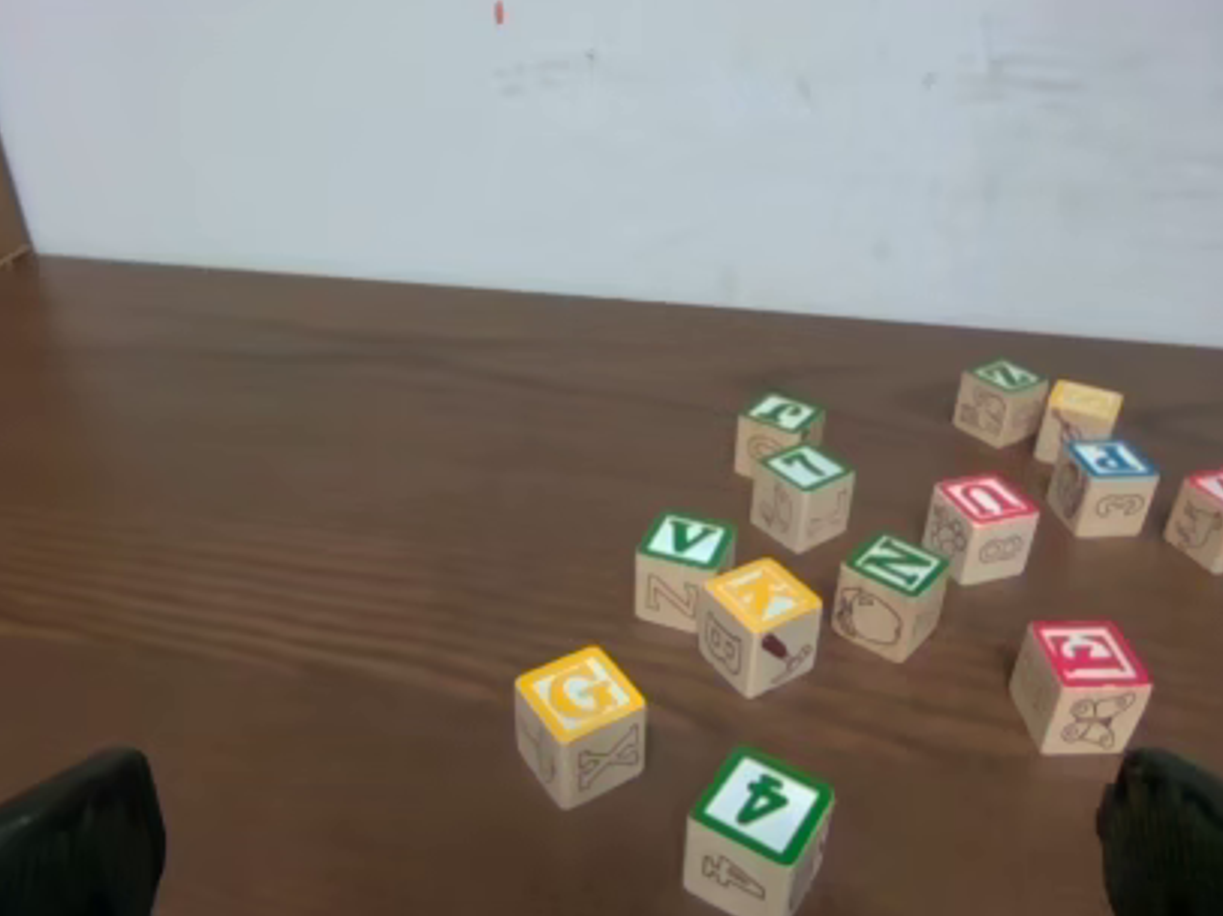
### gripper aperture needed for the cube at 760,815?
Best guess: 0.036 meters.

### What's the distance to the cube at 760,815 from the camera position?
About 0.256 meters from the camera.

